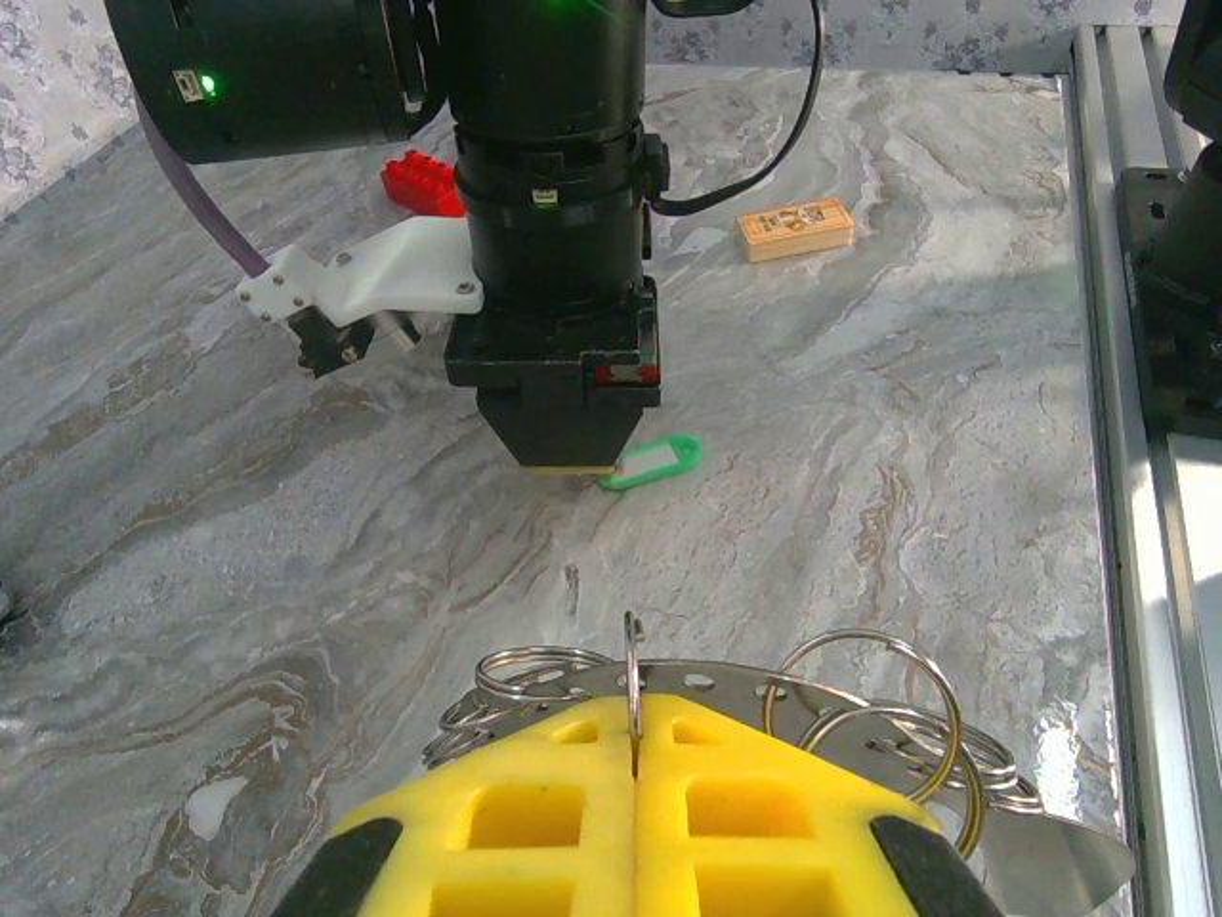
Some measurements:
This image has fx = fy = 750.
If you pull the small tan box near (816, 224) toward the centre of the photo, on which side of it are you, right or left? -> left
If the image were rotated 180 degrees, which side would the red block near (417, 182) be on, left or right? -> right
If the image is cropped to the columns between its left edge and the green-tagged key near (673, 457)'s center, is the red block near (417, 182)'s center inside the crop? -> yes
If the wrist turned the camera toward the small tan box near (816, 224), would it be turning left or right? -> right
